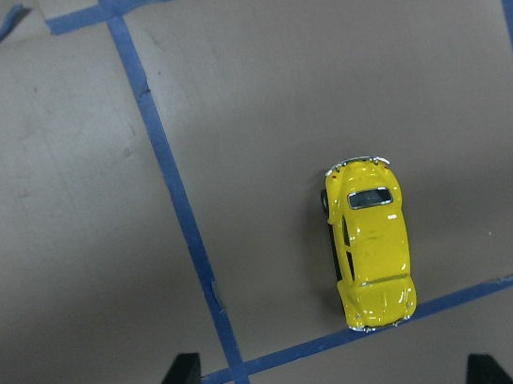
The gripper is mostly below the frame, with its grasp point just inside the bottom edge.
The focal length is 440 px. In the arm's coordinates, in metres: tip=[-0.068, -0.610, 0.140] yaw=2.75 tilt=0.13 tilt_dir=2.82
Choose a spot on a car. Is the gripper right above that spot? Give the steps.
Car: pixel (361, 197)
Where the gripper would land: (290, 274)
Offset right in the picture ≈ 0.040 m
Offset up in the picture ≈ 0.053 m
Picture right, in the arm's axes = (cos(yaw), sin(yaw)) = (cos(2.75), sin(2.75)) = (-0.924, 0.382)
Picture up, in the arm's axes = (-sin(yaw), cos(yaw)) = (-0.382, -0.924)
Move = offset right · picture right + offset up · picture up = 0.040 · (-0.924, 0.382) + 0.053 · (-0.382, -0.924) = (-0.057, -0.034) m
Goal = tip + move = (-0.068, -0.610) + (-0.057, -0.034) = (-0.125, -0.644) m
Length of the move = √((-0.057)² + (-0.034)²) = 0.066 m
Lined up (within 0.02 m)? 0.066 ≥ 0.02, so no
